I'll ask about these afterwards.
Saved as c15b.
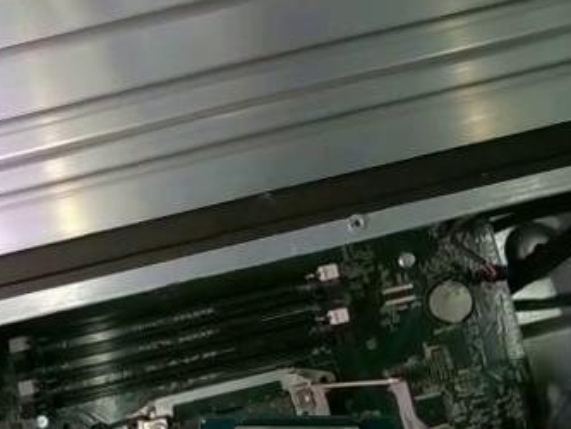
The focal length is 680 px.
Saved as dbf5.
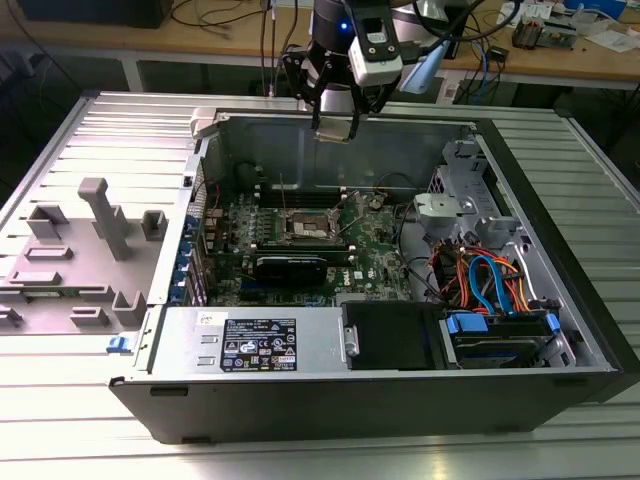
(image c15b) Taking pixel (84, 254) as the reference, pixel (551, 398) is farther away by 16.0 centimetres.
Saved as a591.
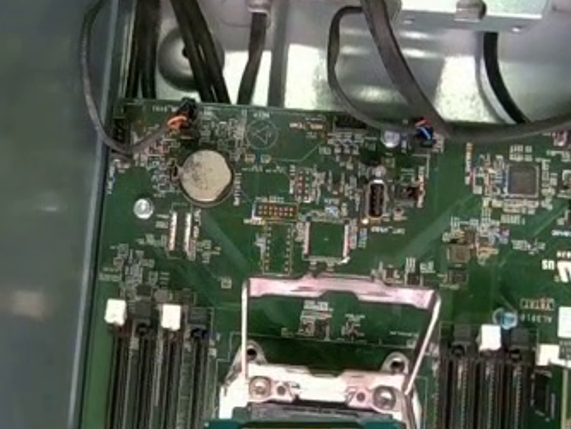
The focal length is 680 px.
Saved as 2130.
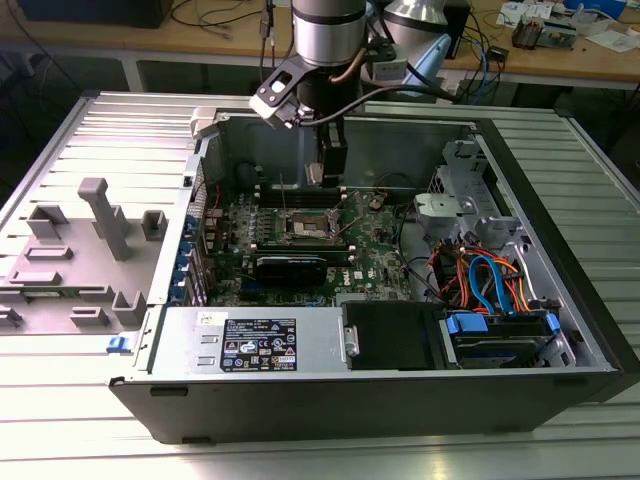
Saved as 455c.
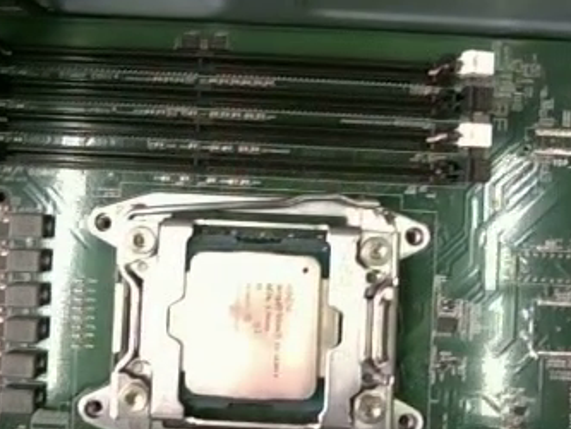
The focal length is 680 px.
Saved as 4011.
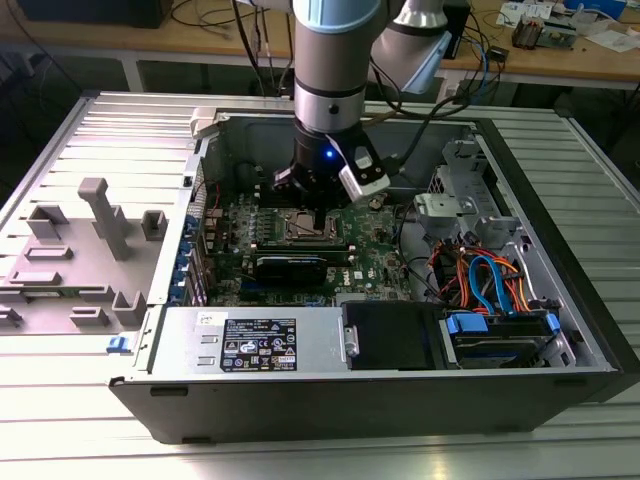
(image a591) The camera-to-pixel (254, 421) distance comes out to 15.2 centimetres.
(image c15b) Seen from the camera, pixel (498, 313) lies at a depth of 33.0 centimetres.
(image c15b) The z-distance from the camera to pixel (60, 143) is 36.3 centimetres.
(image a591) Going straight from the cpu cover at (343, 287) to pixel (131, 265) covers 8.3 centimetres.
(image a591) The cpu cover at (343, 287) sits 26.3 centimetres from the camera.
